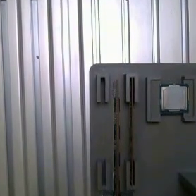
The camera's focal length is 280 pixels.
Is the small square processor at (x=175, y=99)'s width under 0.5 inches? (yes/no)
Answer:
No
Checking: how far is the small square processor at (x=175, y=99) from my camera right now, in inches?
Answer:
Around 13.8 inches
